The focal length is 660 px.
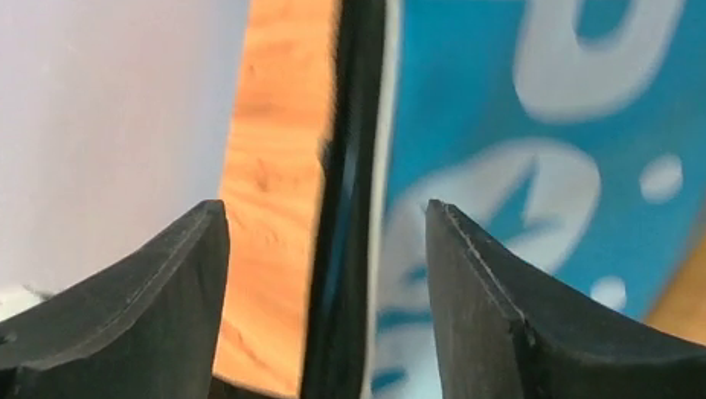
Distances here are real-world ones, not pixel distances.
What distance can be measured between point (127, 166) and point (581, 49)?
670 millimetres

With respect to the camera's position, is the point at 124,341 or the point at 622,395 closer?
the point at 622,395

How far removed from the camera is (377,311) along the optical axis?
25.1 cm

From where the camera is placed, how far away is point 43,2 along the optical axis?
69.6cm

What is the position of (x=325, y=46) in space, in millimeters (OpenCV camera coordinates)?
(-28, -153, 639)

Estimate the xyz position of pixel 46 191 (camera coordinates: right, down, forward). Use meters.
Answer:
(-0.352, -0.010, 0.736)

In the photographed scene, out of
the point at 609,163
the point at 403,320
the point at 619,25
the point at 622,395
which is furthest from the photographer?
the point at 403,320

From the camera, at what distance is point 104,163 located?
0.766 m

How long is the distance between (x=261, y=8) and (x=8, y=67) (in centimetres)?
29.2

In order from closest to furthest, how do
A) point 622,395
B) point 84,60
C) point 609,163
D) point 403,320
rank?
point 622,395, point 609,163, point 403,320, point 84,60

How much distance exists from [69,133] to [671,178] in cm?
66.0

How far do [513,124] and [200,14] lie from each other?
66.4 cm

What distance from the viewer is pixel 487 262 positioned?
104 mm

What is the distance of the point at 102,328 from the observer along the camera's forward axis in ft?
0.254

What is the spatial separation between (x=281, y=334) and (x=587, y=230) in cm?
43.7

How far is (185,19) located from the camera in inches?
31.02

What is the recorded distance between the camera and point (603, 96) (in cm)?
22.3

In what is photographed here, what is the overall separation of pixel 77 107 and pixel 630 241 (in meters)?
0.645

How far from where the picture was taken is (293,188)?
66.0 cm

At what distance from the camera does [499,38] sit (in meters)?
0.195

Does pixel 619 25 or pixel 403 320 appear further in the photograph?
pixel 403 320

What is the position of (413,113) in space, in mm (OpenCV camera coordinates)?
(18, -27, 200)

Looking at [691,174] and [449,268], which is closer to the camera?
[449,268]
